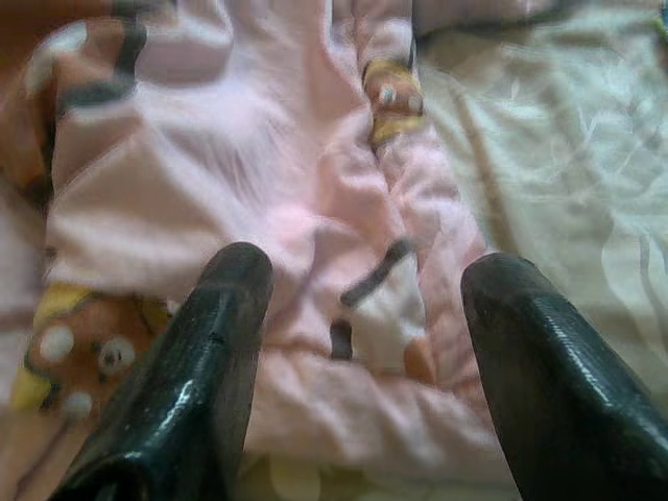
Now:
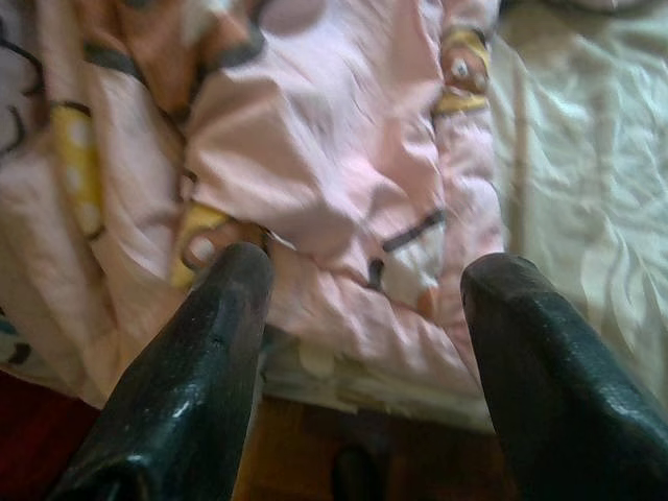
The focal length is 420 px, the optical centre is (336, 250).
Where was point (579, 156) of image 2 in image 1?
[551, 152]
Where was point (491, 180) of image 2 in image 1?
[457, 196]
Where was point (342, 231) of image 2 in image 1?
[283, 291]
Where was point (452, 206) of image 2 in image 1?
[417, 233]
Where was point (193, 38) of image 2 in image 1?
[36, 88]
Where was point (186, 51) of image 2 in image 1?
[31, 106]
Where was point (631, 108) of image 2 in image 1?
[588, 95]
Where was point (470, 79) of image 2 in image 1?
[402, 102]
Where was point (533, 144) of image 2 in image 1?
[495, 152]
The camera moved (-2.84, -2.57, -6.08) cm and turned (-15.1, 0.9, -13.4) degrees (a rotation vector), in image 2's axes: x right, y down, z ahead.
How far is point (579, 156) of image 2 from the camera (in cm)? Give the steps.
Same point in image 1: (551, 152)
Lens distortion: small
With the camera's turn undone = (551, 152) rotated by (15.1, -0.9, 13.4) degrees = (592, 86)
Shift in y = 86 − 156 = -70 px
Pixels from centre = 86 − 250 = -164 px
Depth = (focal length × move down − pixels from centre × move ahead) / shift = (420 × (-2.57) − (-164) × (-6.08)) / (-70) = (-1079.4 − 997.12) / (-70) = -2076.52 / (-70) = 29.7 cm
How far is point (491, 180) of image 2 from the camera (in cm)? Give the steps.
Same point in image 1: (457, 196)
Lens distortion: small
With the camera's turn undone = (457, 196) rotated by (15.1, -0.9, 13.4) degrees = (480, 110)
Shift in y = 110 − 180 = -70 px
Pixels from centre = 110 − 250 = -140 px
Depth = (focal length × move down − pixels from centre × move ahead) / shift = (420 × (-2.57) − (-140) × (-6.08)) / (-70) = (-1079.4 − 851.2) / (-70) = -1930.6 / (-70) = 27.6 cm
